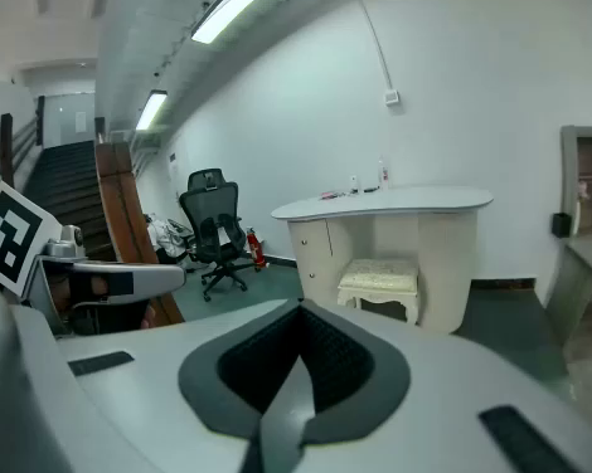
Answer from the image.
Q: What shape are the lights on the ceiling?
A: Long and rectangular
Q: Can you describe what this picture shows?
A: A wide-angle view from a gripper shows a room with a curved white table, a cushioned stool, a black office chair, a red fire extinguisher and a staircase on the left.
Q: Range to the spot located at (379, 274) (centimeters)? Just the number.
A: 84.6
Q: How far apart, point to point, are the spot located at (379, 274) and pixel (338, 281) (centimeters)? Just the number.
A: 29.3
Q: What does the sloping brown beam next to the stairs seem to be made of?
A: Wood
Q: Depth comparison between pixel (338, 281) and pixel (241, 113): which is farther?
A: pixel (241, 113)
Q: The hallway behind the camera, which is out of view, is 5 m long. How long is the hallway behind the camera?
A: 5 m
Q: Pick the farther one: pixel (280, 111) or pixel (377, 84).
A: pixel (280, 111)
